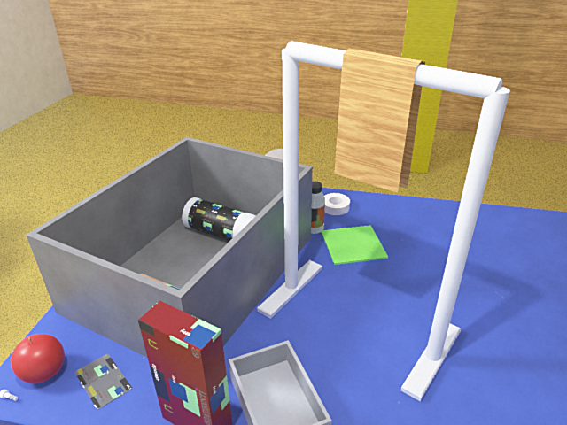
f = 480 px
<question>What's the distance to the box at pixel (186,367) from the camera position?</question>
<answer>Its depth is about 552 millimetres.</answer>
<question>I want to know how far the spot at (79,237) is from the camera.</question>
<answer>I'd say 822 millimetres.</answer>
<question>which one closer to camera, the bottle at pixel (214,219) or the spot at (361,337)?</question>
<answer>That would be the spot at (361,337).</answer>
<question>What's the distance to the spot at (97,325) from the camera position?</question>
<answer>779 millimetres.</answer>
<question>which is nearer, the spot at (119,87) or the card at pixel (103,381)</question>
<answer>The nearer one is the card at pixel (103,381).</answer>
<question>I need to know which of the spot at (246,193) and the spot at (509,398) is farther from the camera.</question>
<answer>The spot at (246,193).</answer>
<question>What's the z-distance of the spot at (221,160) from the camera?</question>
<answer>1003 millimetres, roughly.</answer>
